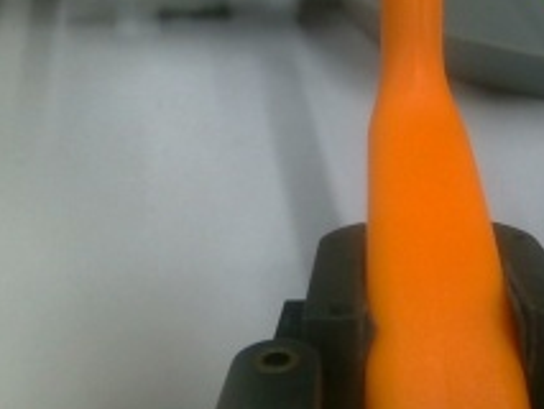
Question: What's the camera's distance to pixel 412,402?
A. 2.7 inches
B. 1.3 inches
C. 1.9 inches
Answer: A

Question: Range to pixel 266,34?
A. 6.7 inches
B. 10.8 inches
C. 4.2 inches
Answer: B

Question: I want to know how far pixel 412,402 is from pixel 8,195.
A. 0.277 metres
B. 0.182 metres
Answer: B

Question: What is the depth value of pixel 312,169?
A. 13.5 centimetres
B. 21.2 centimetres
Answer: B

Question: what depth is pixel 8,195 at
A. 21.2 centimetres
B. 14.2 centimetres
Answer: A

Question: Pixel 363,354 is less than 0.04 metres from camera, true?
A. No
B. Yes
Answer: A

